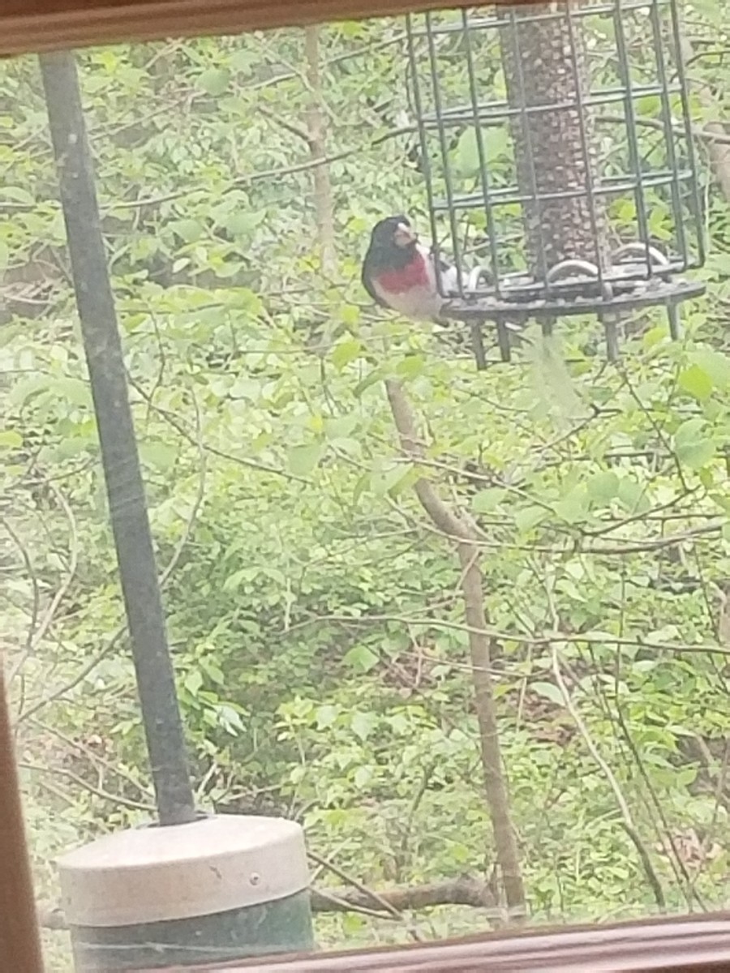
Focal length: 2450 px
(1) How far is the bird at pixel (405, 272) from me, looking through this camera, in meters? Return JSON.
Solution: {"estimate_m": 2.124}
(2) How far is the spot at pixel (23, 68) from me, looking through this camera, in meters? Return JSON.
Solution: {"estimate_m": 2.123}
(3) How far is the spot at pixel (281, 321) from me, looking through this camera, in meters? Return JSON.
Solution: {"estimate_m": 2.148}
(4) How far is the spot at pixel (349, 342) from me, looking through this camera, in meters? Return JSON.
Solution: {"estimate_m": 2.149}
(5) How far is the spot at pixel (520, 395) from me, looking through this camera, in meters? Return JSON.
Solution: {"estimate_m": 2.156}
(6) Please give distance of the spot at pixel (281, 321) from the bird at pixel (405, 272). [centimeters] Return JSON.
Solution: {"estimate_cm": 11.9}
